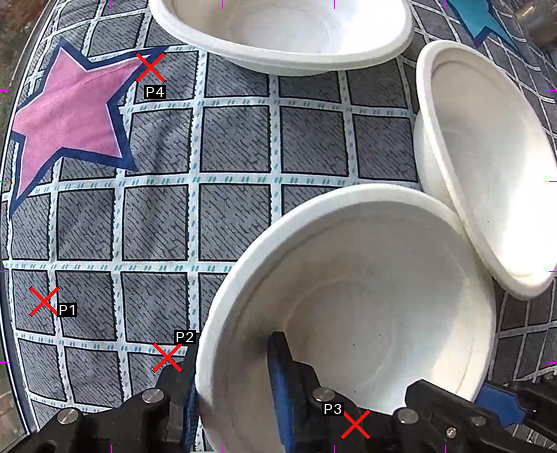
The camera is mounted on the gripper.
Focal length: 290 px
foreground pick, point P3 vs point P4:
point P3
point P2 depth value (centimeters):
15
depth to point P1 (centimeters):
14
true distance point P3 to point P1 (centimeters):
19
